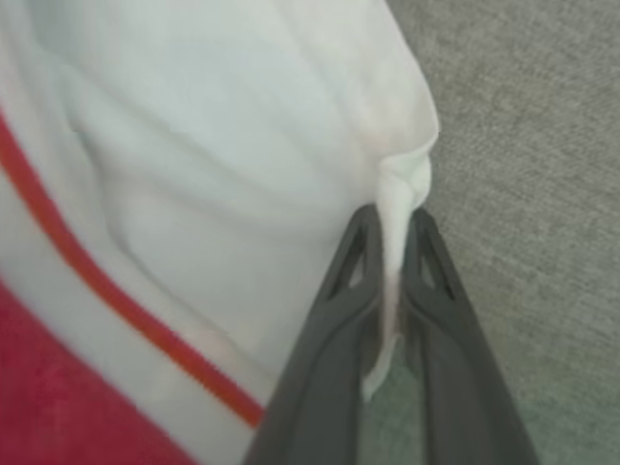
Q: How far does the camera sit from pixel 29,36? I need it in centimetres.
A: ~9.1 cm.
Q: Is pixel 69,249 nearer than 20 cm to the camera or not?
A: Yes.
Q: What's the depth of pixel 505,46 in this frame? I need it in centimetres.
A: ~9.0 cm.
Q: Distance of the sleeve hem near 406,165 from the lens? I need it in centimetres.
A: ~9.1 cm.
